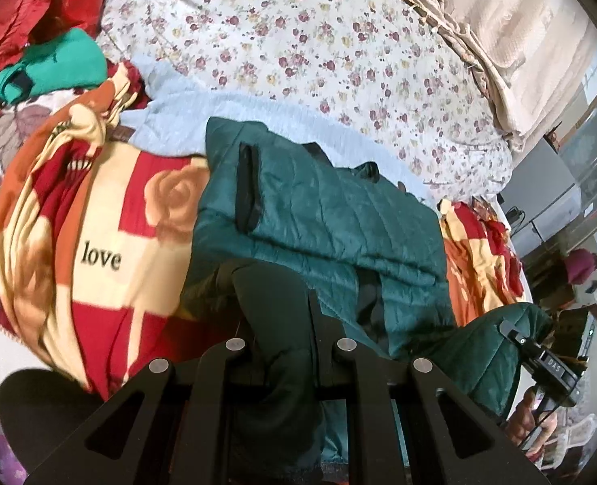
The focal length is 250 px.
Q1. How far from the camera would you say point (391, 375) is? Give it in inches. No need to be exact.
A1. 3 inches

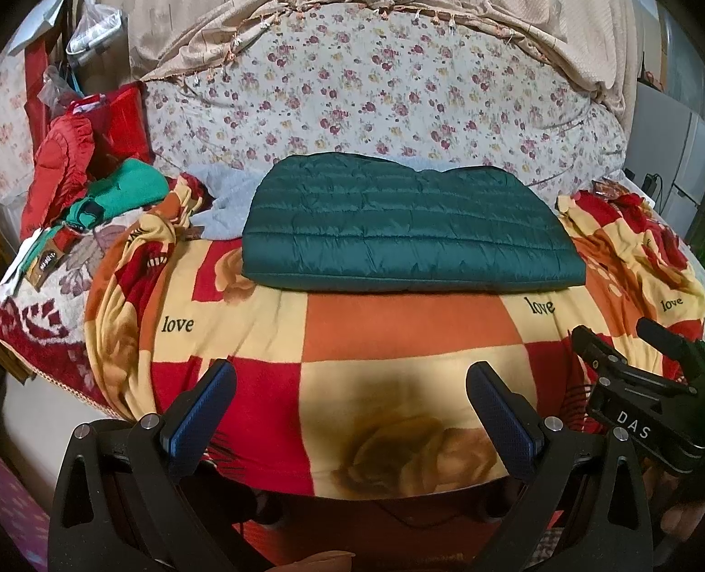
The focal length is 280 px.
Q2. How far from the camera would you say point (575, 156) is? Give it in inches. No need to be exact.
A2. 22 inches

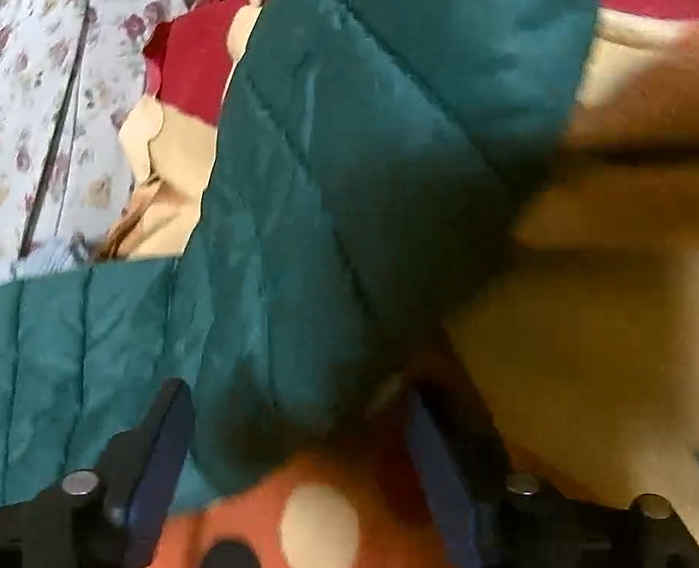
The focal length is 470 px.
Q3. How far from the camera would you say point (422, 119) is? Give it in inches. No need to be exact.
A3. 4 inches

